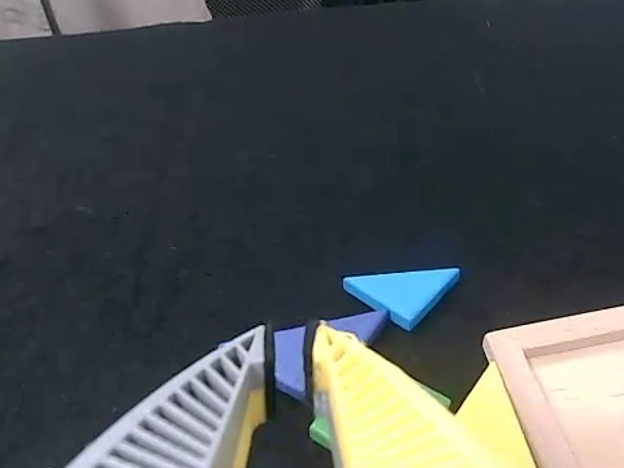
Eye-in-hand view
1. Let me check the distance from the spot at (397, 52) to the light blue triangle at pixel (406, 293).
That's roughly 188 mm.
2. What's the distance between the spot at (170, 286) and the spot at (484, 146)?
It comes to 168 mm.
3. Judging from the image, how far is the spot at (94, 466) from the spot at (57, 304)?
Best guess: 186 mm.
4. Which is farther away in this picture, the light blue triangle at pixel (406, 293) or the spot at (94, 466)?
It would be the light blue triangle at pixel (406, 293).
